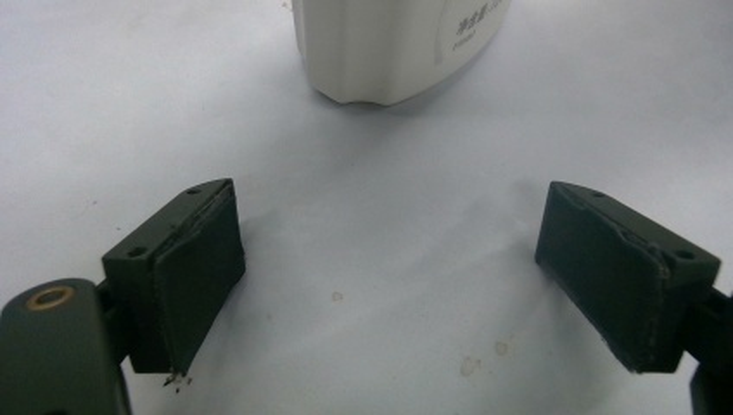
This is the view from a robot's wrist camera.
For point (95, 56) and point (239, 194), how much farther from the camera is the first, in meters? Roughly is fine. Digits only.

0.02

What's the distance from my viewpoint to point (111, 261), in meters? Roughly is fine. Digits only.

0.06

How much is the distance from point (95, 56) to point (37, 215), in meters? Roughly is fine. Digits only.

0.06

